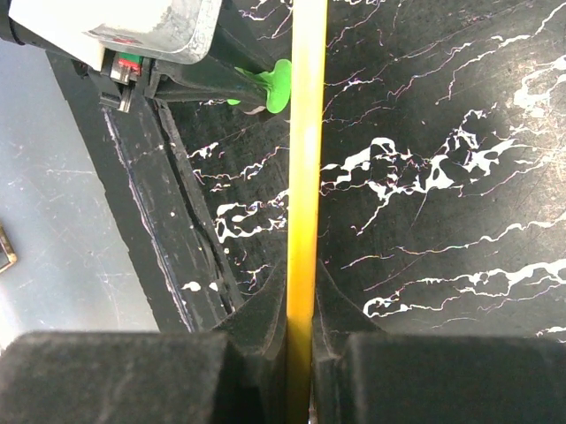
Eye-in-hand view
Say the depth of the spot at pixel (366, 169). 33.4 centimetres.
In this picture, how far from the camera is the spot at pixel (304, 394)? 9.1 centimetres.
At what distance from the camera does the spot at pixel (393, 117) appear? 31.3 centimetres.
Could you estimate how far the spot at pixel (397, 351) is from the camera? 3.3 centimetres.
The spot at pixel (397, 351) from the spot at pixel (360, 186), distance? 31.5 centimetres.
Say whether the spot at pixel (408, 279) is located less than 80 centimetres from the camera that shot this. Yes.
